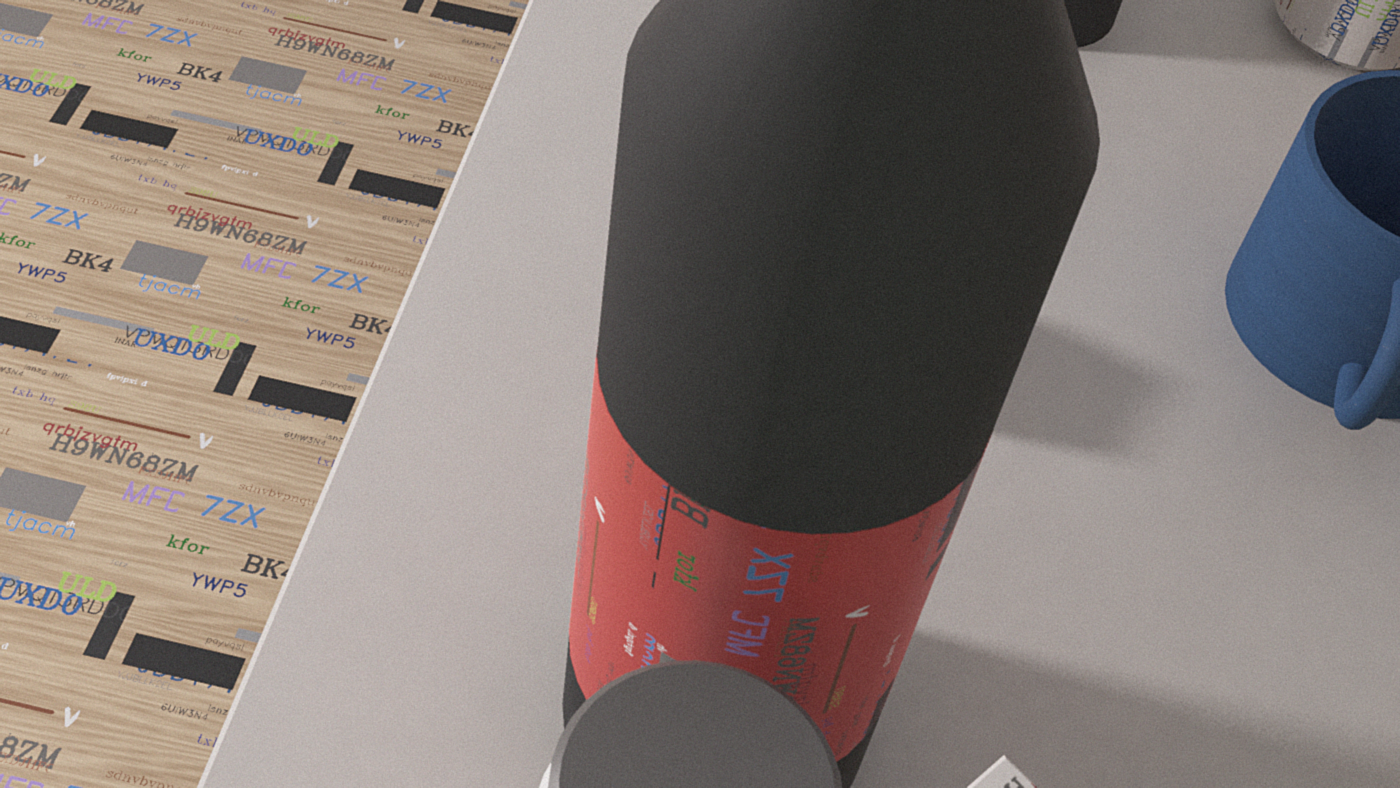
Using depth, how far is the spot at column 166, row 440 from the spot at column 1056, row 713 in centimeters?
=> 91.8 cm
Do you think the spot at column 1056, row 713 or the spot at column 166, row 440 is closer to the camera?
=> The spot at column 1056, row 713
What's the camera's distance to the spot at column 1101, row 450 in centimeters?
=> 57.5 cm
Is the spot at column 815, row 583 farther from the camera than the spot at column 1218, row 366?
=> No
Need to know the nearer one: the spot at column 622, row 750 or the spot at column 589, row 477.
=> The spot at column 622, row 750
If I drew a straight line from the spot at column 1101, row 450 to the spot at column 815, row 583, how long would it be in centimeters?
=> 23.5 cm
